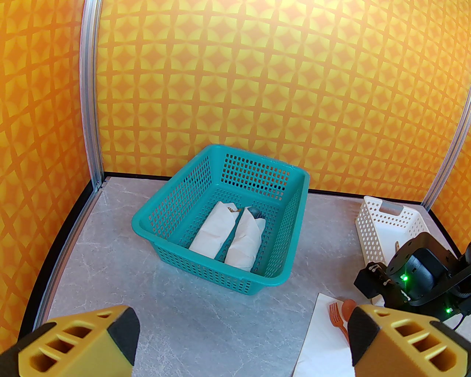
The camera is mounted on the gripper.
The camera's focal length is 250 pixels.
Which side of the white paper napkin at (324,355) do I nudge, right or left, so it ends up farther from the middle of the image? Left.
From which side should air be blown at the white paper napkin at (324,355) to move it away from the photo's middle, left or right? Left.
